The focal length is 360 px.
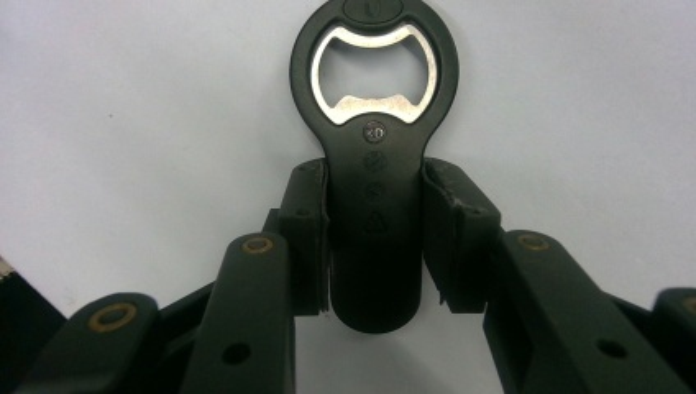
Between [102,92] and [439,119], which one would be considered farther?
[102,92]

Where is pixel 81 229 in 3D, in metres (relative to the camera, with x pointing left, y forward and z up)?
(0.094, 0.125, -0.011)

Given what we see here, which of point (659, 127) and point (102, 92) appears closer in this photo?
point (659, 127)

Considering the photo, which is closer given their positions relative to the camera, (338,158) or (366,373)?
(338,158)

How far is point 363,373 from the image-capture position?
0.113 metres

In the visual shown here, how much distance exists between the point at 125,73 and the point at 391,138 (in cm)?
9.5

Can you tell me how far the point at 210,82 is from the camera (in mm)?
114

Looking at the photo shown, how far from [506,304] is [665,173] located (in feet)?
0.233

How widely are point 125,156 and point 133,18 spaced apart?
0.045 meters

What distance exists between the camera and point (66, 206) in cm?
12.5

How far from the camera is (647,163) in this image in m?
0.099

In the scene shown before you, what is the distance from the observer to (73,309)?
0.127 meters

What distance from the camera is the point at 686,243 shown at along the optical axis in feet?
0.326

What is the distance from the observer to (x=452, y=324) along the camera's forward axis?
0.108m

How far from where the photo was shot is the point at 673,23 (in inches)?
3.77

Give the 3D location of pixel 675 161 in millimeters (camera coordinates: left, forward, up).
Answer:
(-91, 98, 10)

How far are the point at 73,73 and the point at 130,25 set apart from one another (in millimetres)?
27
